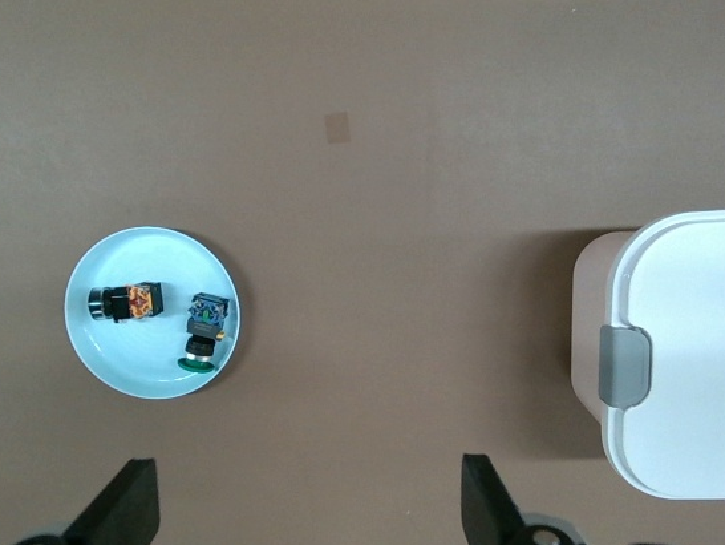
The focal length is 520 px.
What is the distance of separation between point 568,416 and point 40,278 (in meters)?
0.598

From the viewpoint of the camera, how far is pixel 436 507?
1.920 ft

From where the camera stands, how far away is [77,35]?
511mm

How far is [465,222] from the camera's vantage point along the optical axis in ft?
1.784

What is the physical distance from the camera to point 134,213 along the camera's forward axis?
1.759 feet

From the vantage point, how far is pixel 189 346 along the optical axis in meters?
0.525

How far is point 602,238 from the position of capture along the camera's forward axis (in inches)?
20.20

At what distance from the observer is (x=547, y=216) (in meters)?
0.544

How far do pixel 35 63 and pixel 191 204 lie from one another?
213mm

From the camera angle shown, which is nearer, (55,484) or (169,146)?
(169,146)

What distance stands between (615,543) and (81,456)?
24.29 inches

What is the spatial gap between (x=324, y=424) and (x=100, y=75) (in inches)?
17.28

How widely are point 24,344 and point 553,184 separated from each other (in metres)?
0.597

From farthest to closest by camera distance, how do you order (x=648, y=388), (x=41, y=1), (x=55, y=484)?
(x=55, y=484) → (x=41, y=1) → (x=648, y=388)

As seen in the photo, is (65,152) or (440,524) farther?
(440,524)

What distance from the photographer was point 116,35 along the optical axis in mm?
511

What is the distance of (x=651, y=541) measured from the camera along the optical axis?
0.594 metres

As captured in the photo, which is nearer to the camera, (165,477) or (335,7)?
(335,7)

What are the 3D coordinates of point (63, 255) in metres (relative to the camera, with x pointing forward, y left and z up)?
(0.540, 0.322, 0.018)

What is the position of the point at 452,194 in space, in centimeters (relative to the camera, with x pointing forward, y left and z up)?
(54.0, -9.3, 8.1)

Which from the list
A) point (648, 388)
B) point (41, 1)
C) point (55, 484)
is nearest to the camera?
point (648, 388)

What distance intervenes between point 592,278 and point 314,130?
0.304 m

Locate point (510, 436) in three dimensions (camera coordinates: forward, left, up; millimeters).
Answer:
(576, -164, -182)
